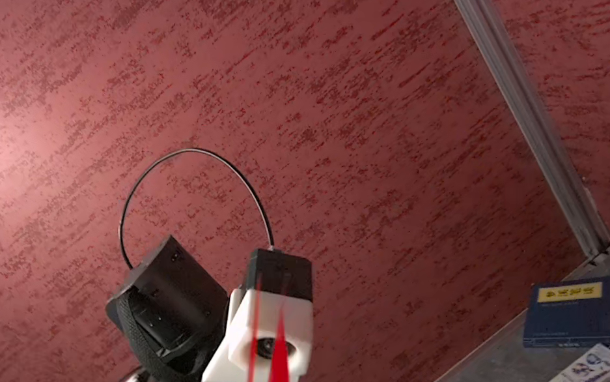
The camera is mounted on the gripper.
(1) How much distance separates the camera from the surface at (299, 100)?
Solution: roughly 72.4 centimetres
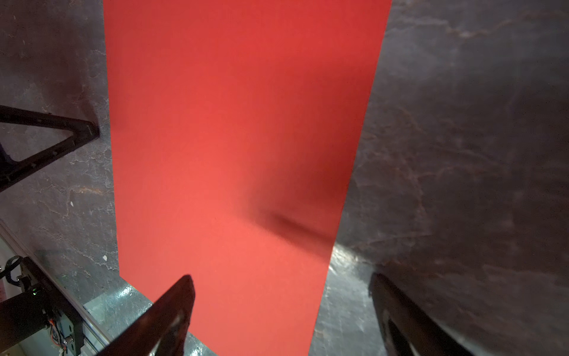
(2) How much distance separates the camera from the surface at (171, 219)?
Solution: roughly 16.3 centimetres
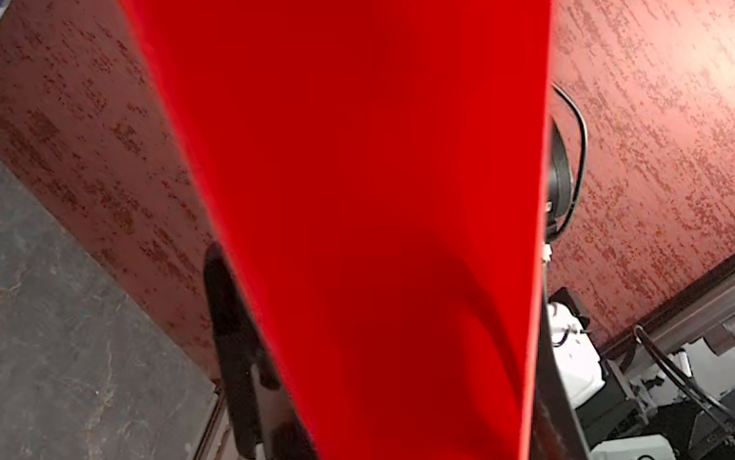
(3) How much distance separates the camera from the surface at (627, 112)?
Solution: roughly 74.6 centimetres
